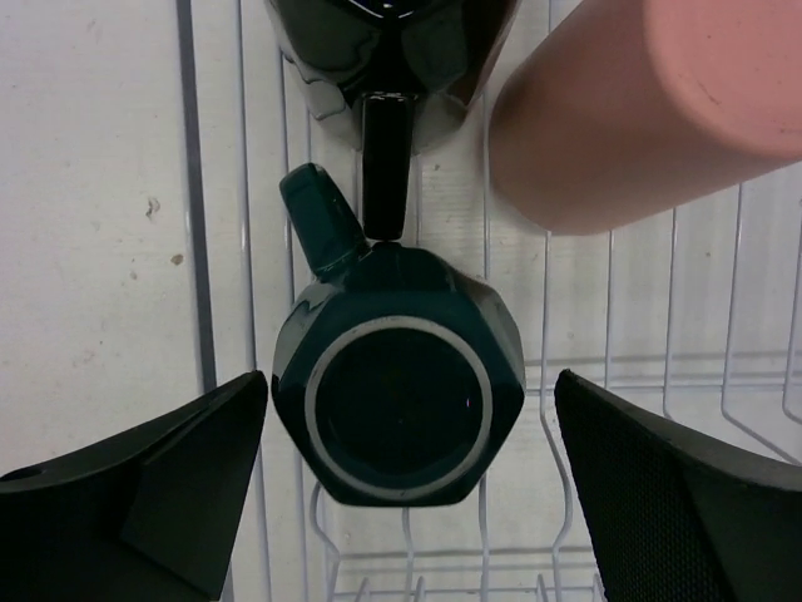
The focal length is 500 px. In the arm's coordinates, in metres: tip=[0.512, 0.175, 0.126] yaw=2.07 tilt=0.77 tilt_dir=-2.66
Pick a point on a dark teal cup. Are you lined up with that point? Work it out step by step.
Dark teal cup: pixel (399, 389)
Spot straight below the gripper: (406, 368)
Gap right in the picture ≈ -0.002 m
Gap up in the picture ≈ 0.002 m
Picture right, in the arm's axes = (cos(yaw), sin(yaw)) = (cos(2.07), sin(2.07)) = (-0.479, 0.878)
Picture up, in the arm's axes = (-sin(yaw), cos(yaw)) = (-0.878, -0.479)
Move = gap right × picture right + gap up × picture up = -0.002 × (-0.479, 0.878) + 0.002 × (-0.878, -0.479) = (-0.001, -0.003) m
Goal = tip + move = (0.512, 0.175) + (-0.001, -0.003) = (0.511, 0.172) m
Distance to move = √((-0.001)² + (-0.003)²) = 0.003 m
Lined up (within 0.02 m)? 0.003 < 0.02, so yes
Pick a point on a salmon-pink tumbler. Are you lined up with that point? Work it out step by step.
Salmon-pink tumbler: pixel (620, 107)
Spot straight below the gripper: (406, 368)
Gap right in the picture ≈ 0.052 m
Gap up in the picture ≈ 0.070 m
Picture right, in the arm's axes = (cos(yaw), sin(yaw)) = (cos(2.07), sin(2.07)) = (-0.479, 0.878)
Picture up, in the arm's axes = (-sin(yaw), cos(yaw)) = (-0.878, -0.479)
Move = gap right × picture right + gap up × picture up = 0.052 × (-0.479, 0.878) + 0.070 × (-0.878, -0.479) = (-0.086, 0.012) m
Goal = tip + move = (0.512, 0.175) + (-0.086, 0.012) = (0.426, 0.187) m
Distance to move = √((-0.086)² + 0.012²) = 0.087 m
Lined up (within 0.02 m)? 0.087 ≥ 0.02, so no
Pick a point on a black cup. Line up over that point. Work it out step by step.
Black cup: pixel (382, 44)
Spot straight below the gripper: (406, 368)
Gap right in the picture ≈ -0.006 m
Gap up in the picture ≈ 0.087 m
Picture right, in the arm's axes = (cos(yaw), sin(yaw)) = (cos(2.07), sin(2.07)) = (-0.479, 0.878)
Picture up, in the arm's axes = (-sin(yaw), cos(yaw)) = (-0.878, -0.479)
Move = gap right × picture right + gap up × picture up = -0.006 × (-0.479, 0.878) + 0.087 × (-0.878, -0.479) = (-0.074, -0.047) m
Goal = tip + move = (0.512, 0.175) + (-0.074, -0.047) = (0.438, 0.128) m
Distance to move = √((-0.074)² + (-0.047)²) = 0.088 m
Lined up to begin with (within 0.02 m)? 0.088 ≥ 0.02, so no
